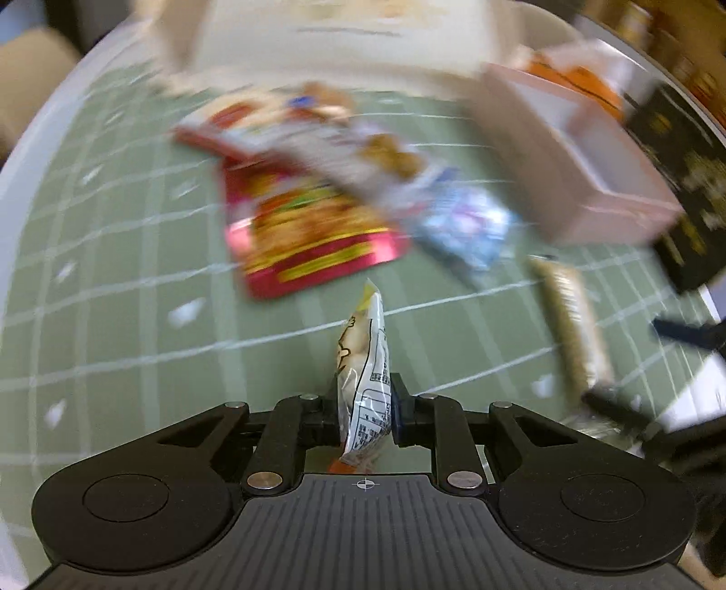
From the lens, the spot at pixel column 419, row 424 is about 0.097 m away.
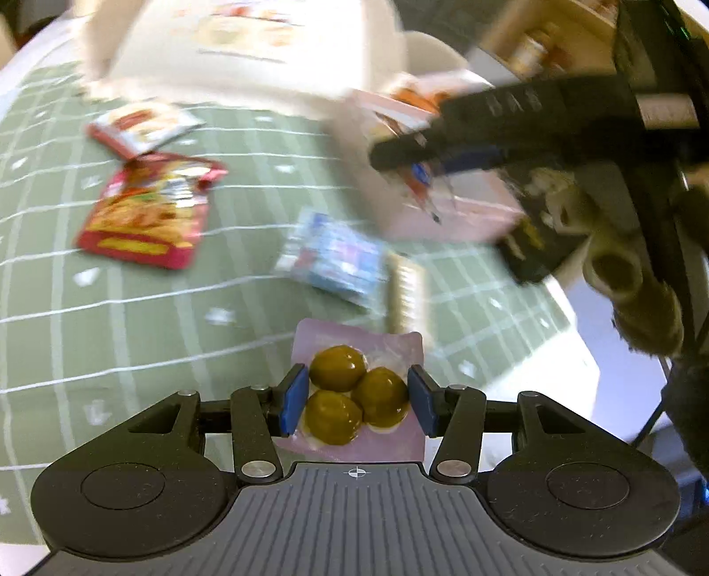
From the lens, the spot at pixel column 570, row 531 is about 0.037 m away.
